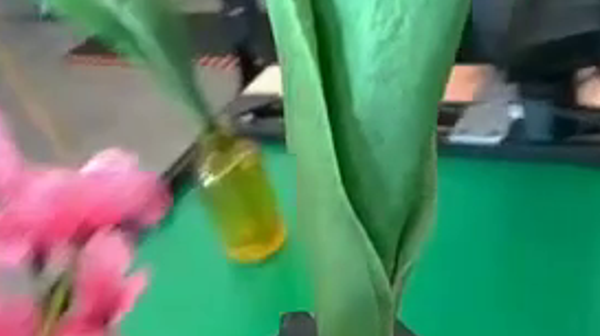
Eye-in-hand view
- Please tell me the depth of pixel <53, 69> as seen from the camera. [m] A rough figure will do. Number only.
= 3.6
- Please tell me the depth of pixel <146, 99> as seen from the camera. [m] A rough figure will do. Number only.
= 3.1
- Please tell me the depth of pixel <38, 146> as seen from the camera. [m] A rough figure will do. Number only.
= 3.0
- Please tell me the depth of pixel <53, 135> as seen from the camera. [m] A rough figure will do. Number only.
= 3.0
- Please tell me the depth of pixel <280, 185> as seen from the camera. [m] A rough figure will do. Number only.
= 0.7
- Please tell me the depth of pixel <587, 236> as seen from the camera. [m] A rough figure will do. Number only.
= 0.6
- How far off is pixel <53, 135> from pixel <438, 53> in m? A rough figure will do. Number only.
= 3.1
- how about pixel <438, 53>, is it farther than 0.1 m from the camera
= No.
